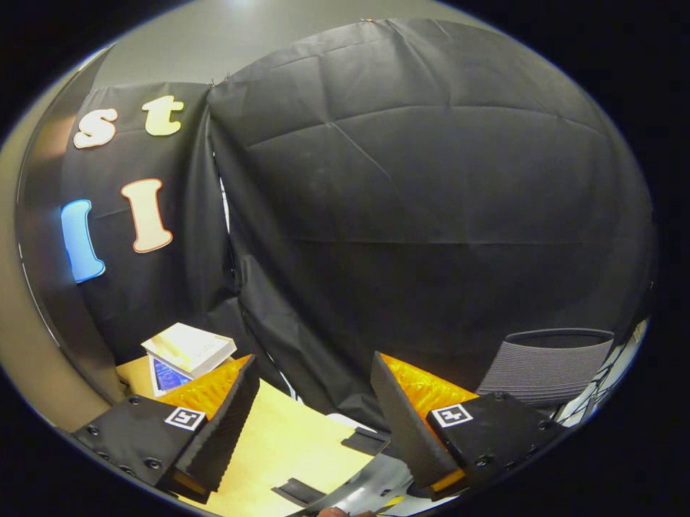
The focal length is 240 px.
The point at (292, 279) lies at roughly 73 cm from the camera.
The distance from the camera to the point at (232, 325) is 88 cm.
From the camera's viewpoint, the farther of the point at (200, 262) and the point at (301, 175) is the point at (200, 262).
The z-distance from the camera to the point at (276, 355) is 88 cm.
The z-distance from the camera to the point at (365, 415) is 83 cm.
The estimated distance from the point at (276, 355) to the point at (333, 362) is 27 cm.
